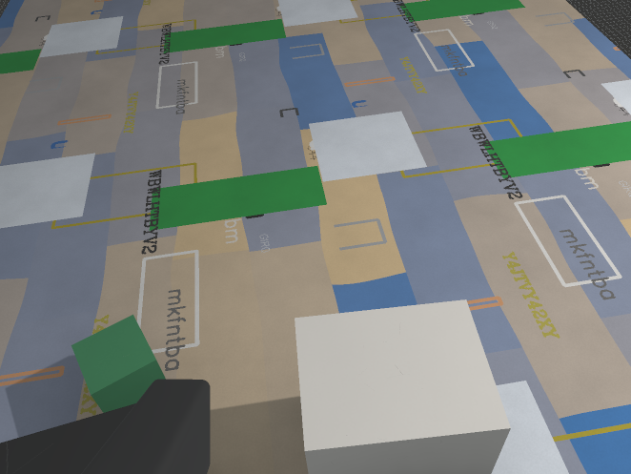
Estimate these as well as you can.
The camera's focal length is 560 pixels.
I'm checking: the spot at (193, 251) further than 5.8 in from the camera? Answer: Yes
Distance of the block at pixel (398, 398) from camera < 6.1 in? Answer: No
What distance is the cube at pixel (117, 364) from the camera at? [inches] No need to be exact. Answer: 10 in
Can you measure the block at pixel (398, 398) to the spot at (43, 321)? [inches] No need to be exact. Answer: 8 in
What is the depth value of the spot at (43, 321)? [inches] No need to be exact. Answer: 12 in
